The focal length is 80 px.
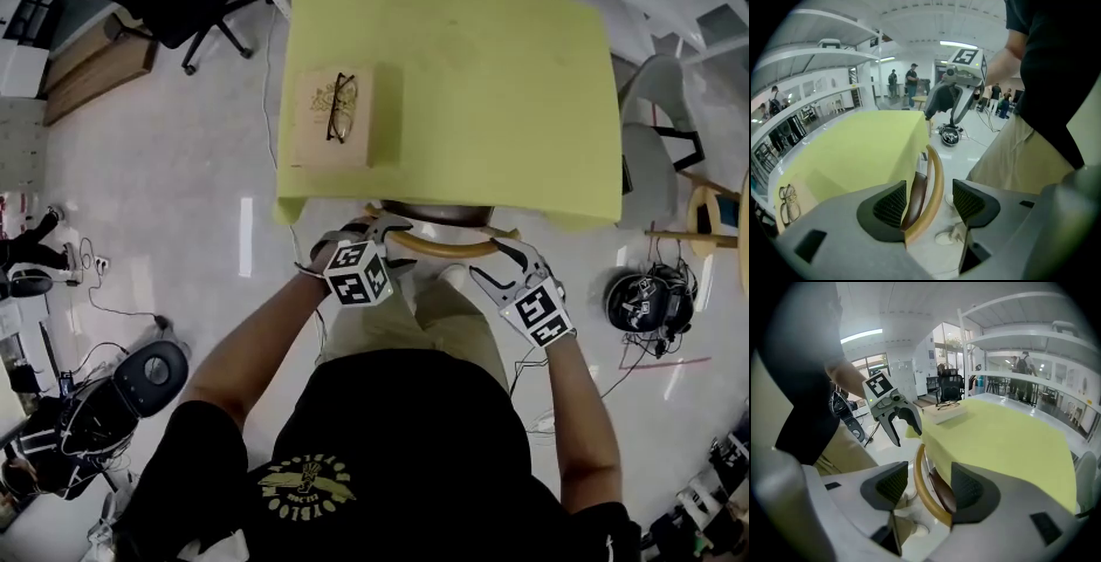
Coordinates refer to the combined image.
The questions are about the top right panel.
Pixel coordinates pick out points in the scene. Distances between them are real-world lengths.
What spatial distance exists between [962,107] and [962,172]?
44.02 inches

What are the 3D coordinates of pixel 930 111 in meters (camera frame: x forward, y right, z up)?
(0.186, 0.003, 0.067)

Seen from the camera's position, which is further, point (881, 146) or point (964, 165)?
point (964, 165)

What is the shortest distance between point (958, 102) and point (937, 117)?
2.519m

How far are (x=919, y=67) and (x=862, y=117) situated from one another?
15.958 feet

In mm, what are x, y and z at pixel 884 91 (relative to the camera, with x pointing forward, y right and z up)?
(4129, -2593, 2922)

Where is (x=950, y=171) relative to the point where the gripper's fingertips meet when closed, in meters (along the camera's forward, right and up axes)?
(0.960, 0.294, -0.370)

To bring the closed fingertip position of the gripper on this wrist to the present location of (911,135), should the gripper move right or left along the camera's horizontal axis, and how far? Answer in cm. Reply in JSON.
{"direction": "left", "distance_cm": 7.7}

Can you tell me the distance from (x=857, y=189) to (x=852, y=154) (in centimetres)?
13.4

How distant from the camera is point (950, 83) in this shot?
6.84 inches

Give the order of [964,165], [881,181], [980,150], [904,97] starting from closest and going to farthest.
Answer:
[881,181] → [964,165] → [980,150] → [904,97]

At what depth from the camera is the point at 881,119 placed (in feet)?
1.377

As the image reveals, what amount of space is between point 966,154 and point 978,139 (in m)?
0.677

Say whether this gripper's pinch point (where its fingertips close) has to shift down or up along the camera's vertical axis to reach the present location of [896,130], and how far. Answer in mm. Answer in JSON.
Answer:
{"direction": "up", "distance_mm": 93}

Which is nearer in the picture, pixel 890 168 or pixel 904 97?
pixel 890 168

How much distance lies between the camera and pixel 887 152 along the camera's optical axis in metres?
0.229

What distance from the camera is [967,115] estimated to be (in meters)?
2.891

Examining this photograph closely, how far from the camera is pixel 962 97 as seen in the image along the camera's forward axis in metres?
0.147

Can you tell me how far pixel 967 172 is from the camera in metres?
1.059

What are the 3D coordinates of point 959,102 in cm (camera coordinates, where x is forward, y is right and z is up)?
(14.8, 5.9, 7.5)

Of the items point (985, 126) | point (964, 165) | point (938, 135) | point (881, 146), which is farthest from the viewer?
point (985, 126)

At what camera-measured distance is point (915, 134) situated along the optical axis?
1.277ft

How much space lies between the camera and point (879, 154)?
0.221 m

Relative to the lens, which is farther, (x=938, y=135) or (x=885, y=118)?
(x=938, y=135)

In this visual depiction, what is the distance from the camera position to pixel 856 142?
0.253 m

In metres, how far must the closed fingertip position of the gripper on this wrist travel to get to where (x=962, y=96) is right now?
0.158

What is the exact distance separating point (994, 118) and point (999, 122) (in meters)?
0.299
